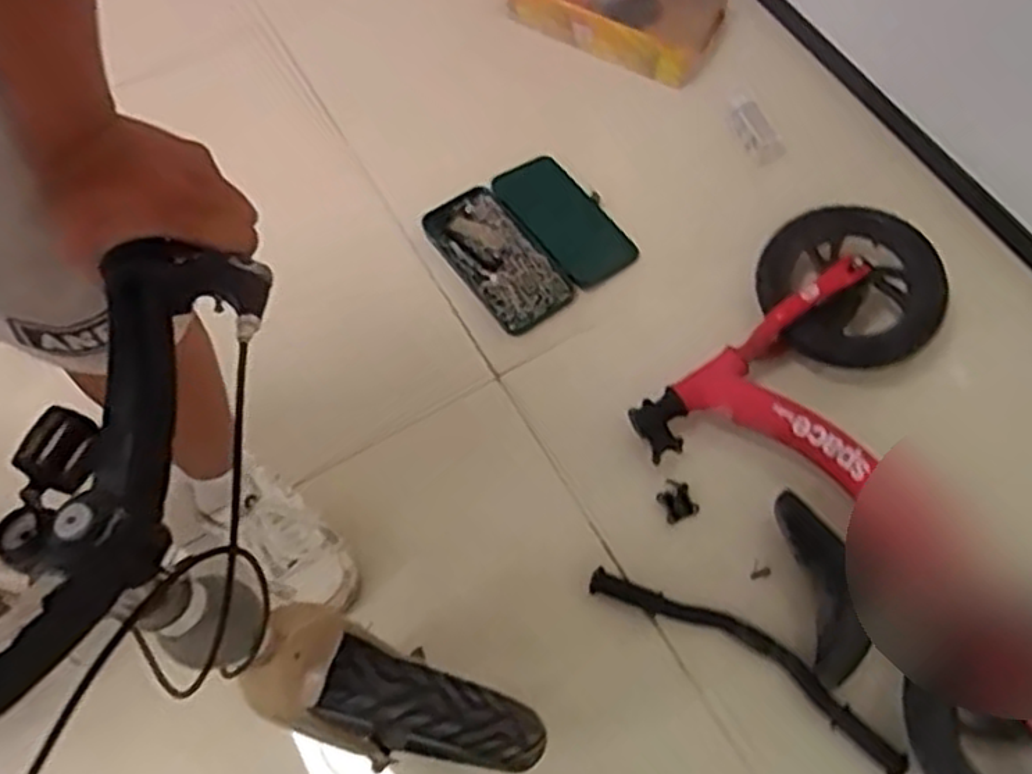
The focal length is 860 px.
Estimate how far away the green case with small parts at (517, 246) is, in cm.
128.4
